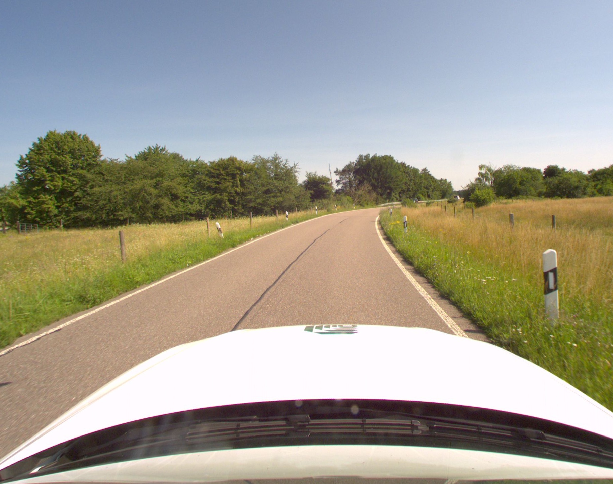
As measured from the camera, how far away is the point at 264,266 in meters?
8.20

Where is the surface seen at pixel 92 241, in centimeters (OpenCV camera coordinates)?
(-1457, -11, 2334)

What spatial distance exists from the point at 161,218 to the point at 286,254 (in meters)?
41.5

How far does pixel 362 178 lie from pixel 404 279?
2804 inches

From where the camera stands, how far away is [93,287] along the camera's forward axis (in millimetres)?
6300

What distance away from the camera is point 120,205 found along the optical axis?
4043 centimetres

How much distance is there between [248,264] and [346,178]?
70.7m

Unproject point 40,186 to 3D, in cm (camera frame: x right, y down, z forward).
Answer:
(-3110, -657, 3959)

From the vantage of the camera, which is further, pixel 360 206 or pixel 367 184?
pixel 367 184

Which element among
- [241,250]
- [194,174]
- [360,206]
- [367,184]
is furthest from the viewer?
[367,184]

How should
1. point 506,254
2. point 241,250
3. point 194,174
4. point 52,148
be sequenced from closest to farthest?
point 506,254 < point 241,250 < point 52,148 < point 194,174

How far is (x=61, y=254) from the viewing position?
57.6ft

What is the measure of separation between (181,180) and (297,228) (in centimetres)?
3330

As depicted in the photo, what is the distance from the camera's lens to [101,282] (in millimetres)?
6640

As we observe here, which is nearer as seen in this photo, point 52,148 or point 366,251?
point 366,251

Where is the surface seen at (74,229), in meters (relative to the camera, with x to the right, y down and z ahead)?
(-27.79, -1.58, 41.03)

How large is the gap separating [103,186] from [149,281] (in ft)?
143

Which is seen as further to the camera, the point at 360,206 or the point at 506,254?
the point at 360,206

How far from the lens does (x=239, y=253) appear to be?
35.9 ft

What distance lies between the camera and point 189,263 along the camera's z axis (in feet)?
31.0

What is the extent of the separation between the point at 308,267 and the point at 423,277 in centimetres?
266

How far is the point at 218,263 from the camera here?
9.27 meters

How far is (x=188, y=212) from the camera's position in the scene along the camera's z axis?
44.7 meters
